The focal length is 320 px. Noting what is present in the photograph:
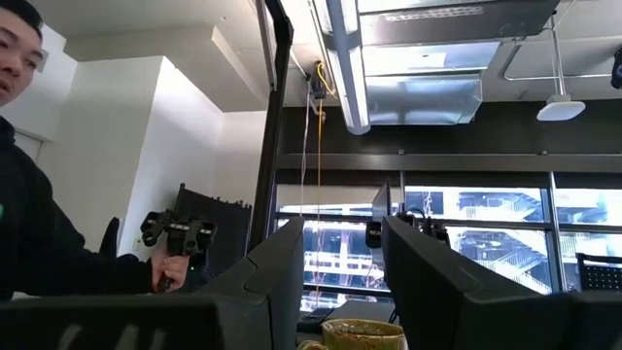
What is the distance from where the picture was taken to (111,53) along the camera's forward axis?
3.11m

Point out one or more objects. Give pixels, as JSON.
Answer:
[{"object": "person", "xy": [39, 214]}]

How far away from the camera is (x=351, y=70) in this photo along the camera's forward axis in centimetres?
220.5

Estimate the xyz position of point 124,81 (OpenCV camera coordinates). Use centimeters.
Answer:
(-191.4, -93.2, 310.0)

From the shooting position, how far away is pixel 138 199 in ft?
9.32

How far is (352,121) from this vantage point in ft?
9.33

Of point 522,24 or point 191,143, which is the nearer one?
point 522,24

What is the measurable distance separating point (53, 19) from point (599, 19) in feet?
15.55

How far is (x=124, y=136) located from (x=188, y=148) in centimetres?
65.9

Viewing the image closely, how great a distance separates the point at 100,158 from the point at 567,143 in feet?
15.39

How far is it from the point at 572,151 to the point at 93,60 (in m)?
5.06

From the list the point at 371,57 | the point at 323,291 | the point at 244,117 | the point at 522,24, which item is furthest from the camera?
the point at 244,117

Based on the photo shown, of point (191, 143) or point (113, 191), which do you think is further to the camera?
point (191, 143)

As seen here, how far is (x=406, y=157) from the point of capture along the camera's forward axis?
3634 mm

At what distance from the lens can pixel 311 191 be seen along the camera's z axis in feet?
12.52

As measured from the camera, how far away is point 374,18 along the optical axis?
7.297ft

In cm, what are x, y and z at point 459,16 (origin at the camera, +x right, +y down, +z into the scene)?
(95.4, -107.2, 210.6)

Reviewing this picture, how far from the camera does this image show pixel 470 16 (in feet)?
6.84
